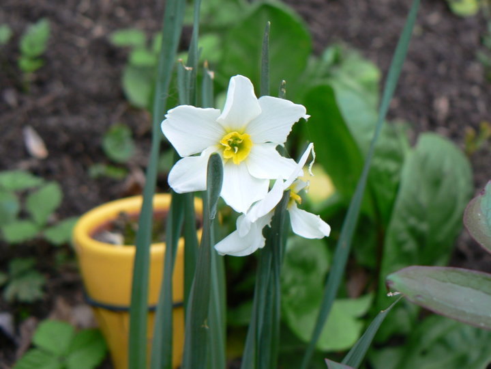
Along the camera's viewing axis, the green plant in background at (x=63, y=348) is 22 inches out.
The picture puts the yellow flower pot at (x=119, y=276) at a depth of 22 inches.
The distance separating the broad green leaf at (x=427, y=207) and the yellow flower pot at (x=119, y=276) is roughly 9 inches.
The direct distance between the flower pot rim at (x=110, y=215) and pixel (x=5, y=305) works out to 4 inches.
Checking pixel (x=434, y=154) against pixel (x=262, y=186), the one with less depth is pixel (x=262, y=186).
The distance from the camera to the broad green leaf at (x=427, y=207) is 25 inches.
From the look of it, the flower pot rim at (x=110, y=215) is 24 inches from the camera.
